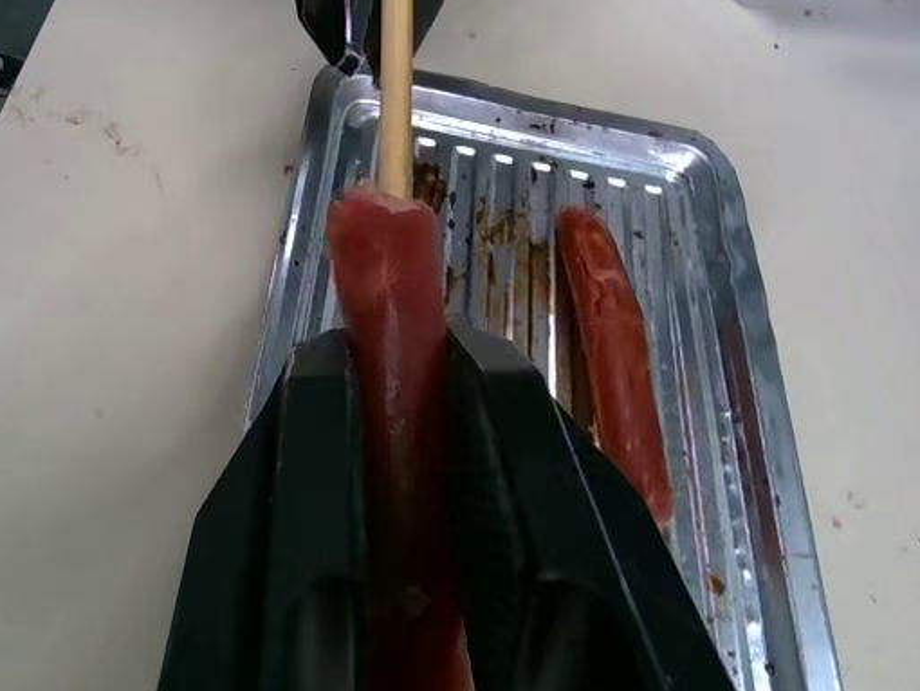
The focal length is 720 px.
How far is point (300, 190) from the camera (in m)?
0.20
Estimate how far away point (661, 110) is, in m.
0.25
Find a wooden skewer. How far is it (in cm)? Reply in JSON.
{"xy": [395, 152], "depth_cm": 11.9}
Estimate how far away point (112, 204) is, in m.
0.20
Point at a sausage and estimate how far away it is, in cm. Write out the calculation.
Pixel: (612, 323)
Edges: (590, 372), (648, 360)
Size in the image = √((648 - 590)² + (372 - 360)²) = 59 px
Real size ≈ 1.5 cm
Distance from the camera = focal length × real size / size in the image = 720 × 1.5 / 59 = 18.3 cm
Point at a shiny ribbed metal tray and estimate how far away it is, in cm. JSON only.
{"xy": [504, 157], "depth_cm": 22.4}
